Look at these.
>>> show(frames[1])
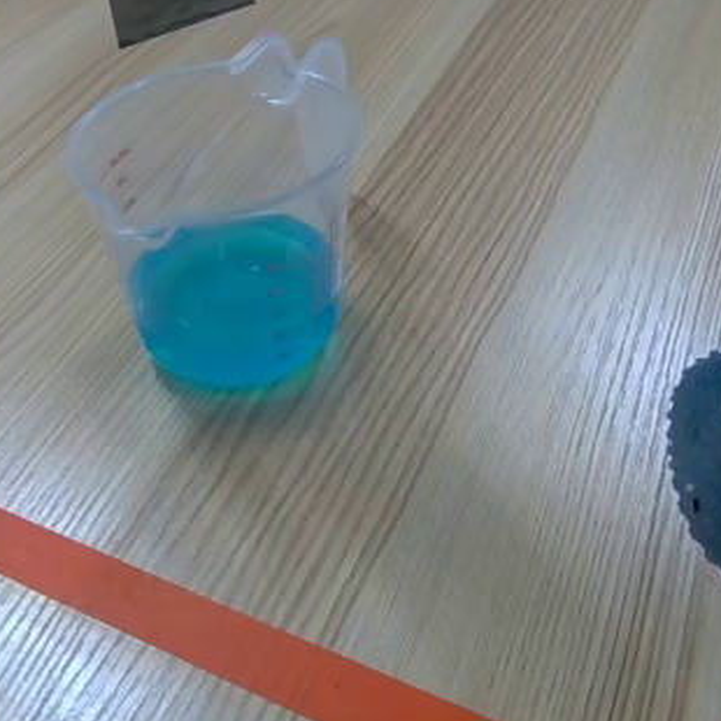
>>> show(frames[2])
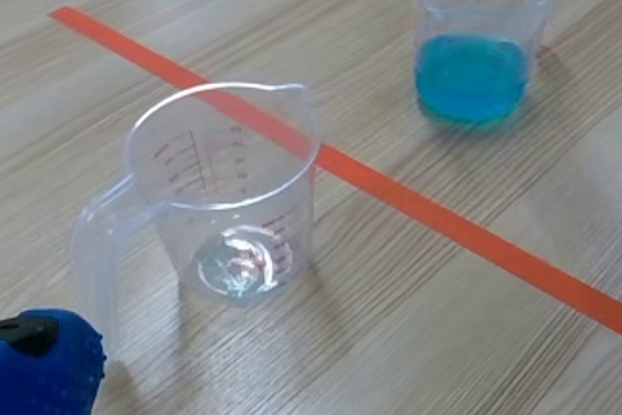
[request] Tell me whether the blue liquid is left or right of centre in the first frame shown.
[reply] Left
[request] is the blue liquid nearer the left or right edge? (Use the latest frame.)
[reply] Right
